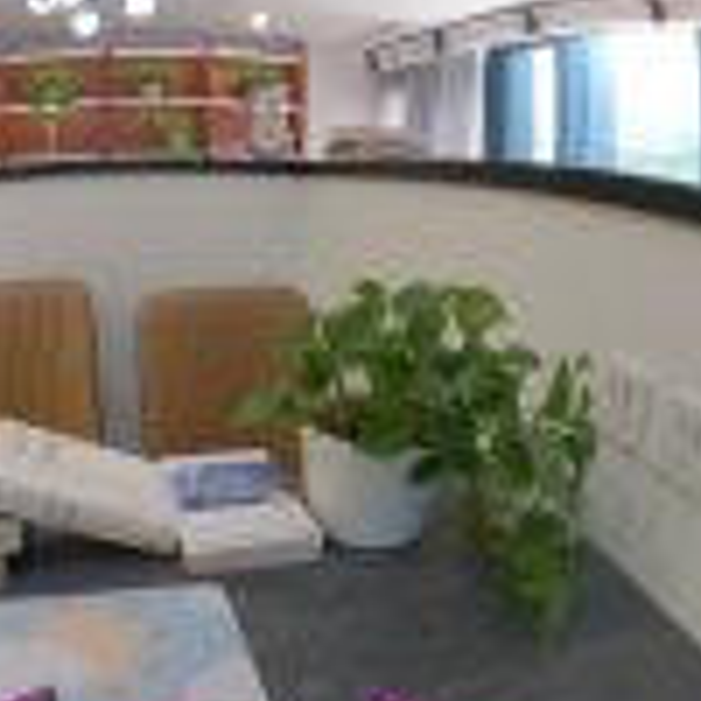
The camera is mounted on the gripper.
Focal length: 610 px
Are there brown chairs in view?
Yes, there are.

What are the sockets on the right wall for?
They are used to plug in electrical devices for power.

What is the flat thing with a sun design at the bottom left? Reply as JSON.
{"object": "mouse mat"}

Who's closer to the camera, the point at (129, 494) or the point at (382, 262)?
The point at (129, 494).

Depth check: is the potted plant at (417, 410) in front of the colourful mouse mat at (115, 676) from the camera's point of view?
No.

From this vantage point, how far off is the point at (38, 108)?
155.9 inches.

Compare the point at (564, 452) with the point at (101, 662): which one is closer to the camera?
The point at (101, 662).

